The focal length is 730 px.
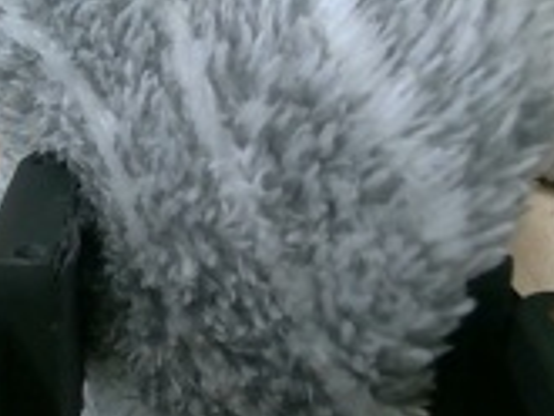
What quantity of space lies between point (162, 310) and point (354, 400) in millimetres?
24

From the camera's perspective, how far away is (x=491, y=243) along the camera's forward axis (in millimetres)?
78

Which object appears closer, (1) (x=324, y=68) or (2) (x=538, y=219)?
(1) (x=324, y=68)

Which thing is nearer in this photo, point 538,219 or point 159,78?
point 159,78

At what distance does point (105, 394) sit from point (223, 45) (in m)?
0.048

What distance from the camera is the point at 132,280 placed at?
8.7cm

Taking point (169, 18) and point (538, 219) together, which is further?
point (538, 219)

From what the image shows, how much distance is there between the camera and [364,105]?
0.247ft

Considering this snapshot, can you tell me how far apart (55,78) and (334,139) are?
35 millimetres

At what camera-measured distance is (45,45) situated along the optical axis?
85mm

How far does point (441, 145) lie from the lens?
0.247 feet

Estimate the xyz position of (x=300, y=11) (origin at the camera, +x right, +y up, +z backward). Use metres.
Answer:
(0.002, 0.020, -0.075)

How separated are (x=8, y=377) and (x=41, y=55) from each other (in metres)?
0.038

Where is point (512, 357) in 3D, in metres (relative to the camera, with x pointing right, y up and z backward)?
(0.022, -0.014, -0.077)

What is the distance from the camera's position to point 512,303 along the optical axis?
82 millimetres

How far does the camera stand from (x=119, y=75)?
0.269 ft

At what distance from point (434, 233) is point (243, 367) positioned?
26 mm

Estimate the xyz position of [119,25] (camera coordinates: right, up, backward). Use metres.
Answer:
(-0.018, 0.021, -0.080)

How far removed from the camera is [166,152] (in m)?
0.082

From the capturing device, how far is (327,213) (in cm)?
7.8
